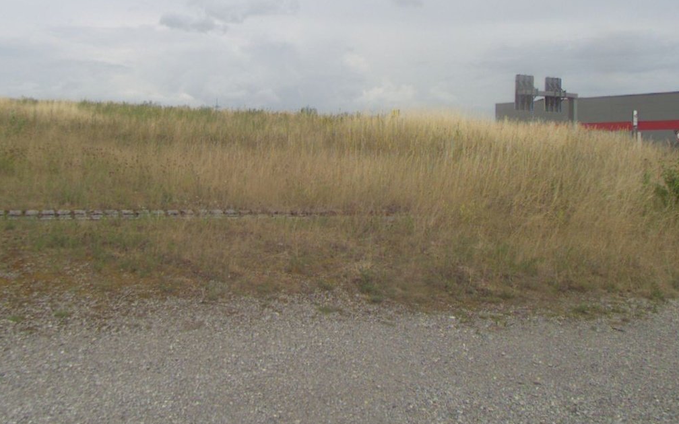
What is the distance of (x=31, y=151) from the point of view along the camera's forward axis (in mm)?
13119

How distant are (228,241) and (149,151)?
8670 mm

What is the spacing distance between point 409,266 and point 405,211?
207cm

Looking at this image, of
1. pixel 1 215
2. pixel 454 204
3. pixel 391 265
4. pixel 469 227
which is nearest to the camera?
pixel 391 265

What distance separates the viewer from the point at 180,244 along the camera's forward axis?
616 centimetres

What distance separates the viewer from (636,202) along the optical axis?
10114 millimetres

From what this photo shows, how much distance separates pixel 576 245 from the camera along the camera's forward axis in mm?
8290

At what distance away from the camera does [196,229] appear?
22.5 ft

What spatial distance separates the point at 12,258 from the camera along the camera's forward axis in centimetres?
555

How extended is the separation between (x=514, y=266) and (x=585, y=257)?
1568 millimetres

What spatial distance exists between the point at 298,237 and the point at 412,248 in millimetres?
1278

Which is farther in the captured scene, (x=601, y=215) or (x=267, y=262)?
(x=601, y=215)

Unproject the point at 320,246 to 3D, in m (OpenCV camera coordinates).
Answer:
(-0.21, 0.35, 7.04)

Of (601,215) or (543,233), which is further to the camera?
(601,215)

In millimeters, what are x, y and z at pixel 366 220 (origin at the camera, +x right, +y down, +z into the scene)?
(298, 91, 8093)

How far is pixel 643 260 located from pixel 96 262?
6.75 metres

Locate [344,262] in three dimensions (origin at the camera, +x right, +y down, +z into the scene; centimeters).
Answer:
(3, 47, 669)

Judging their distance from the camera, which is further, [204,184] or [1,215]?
[204,184]

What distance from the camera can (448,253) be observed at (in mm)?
7418

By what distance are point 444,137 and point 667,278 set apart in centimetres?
954

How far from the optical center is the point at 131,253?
5.93 meters

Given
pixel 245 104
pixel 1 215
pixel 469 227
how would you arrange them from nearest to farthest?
pixel 1 215 < pixel 469 227 < pixel 245 104

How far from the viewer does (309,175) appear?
1134cm
